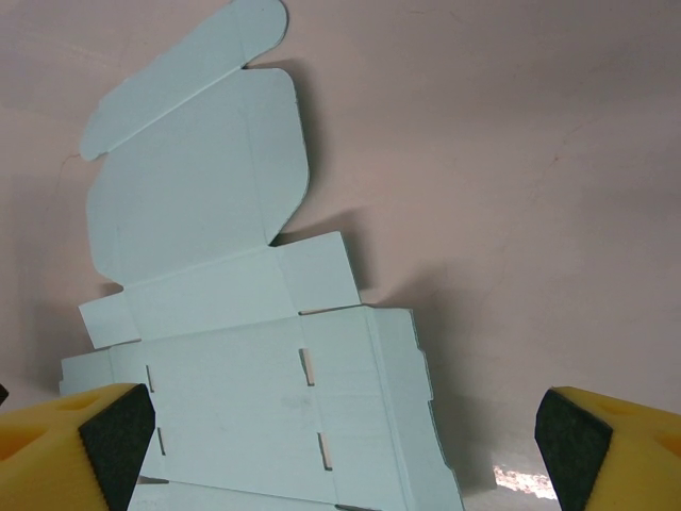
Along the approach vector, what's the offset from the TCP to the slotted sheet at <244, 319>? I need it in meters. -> 0.130 m.
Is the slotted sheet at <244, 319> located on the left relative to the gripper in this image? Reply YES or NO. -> YES.
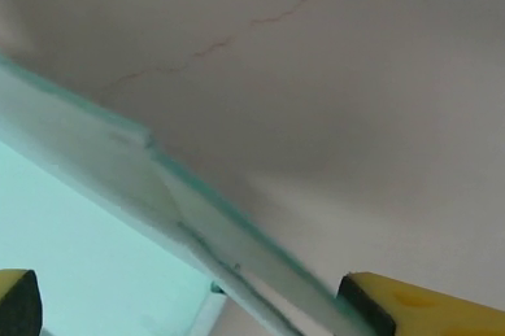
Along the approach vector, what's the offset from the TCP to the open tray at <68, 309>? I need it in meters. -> 0.101 m.
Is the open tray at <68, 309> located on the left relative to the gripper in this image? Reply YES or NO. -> YES.
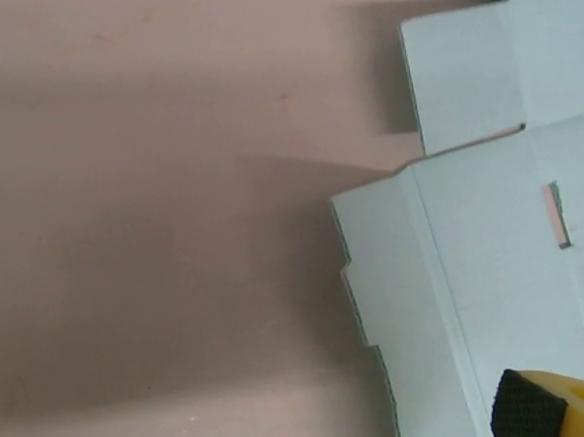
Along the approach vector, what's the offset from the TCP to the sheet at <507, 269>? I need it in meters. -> 0.063 m.
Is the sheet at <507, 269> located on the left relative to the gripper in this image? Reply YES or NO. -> NO.
